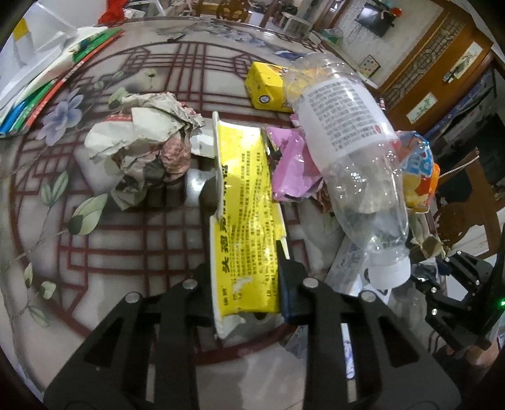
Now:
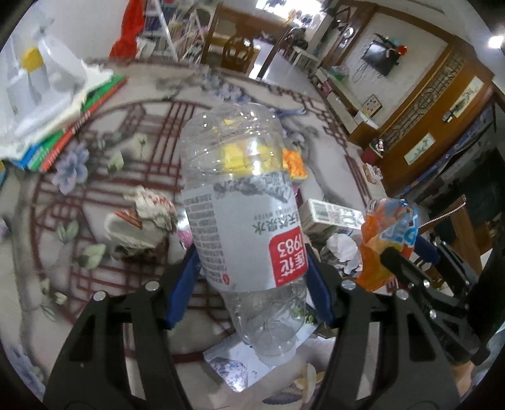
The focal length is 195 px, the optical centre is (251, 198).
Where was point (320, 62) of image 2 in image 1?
[312, 26]
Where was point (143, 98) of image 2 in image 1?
[145, 43]
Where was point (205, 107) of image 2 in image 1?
[218, 45]
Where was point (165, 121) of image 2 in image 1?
[175, 57]
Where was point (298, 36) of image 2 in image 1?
[286, 2]
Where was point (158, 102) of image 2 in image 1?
[163, 44]
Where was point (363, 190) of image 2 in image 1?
hidden
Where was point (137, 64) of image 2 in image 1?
[131, 22]
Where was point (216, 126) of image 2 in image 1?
moved
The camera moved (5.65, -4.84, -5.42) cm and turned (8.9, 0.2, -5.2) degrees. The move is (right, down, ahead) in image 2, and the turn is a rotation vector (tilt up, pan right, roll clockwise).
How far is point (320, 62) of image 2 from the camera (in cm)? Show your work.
Match in image 1: (312, 26)
Lens distortion: too large to triangulate
Depth by eye ≈ 337.6 cm
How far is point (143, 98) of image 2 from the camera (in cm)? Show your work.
Match in image 1: (145, 43)
Lens distortion: too large to triangulate
Depth by eye ≈ 31.4 cm
